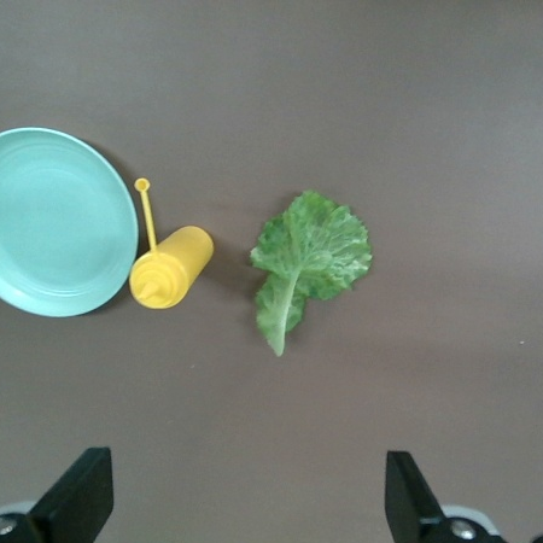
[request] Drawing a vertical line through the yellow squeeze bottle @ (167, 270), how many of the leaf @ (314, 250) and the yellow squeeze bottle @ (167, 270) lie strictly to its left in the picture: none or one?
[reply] None
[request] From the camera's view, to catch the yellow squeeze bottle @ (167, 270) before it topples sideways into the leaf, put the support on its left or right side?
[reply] Right
